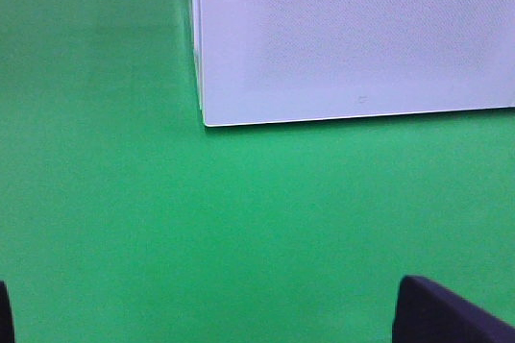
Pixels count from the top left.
In the end effector frame, the vertical misalignment between the approach axis and the white microwave seen at 352,47 is 37 mm up.
For the fingers to line up with the white microwave seen at 352,47, the hand should shift 147 mm to the right.
The gripper's remaining advance to be level with the white microwave seen at 352,47 is 378 mm.
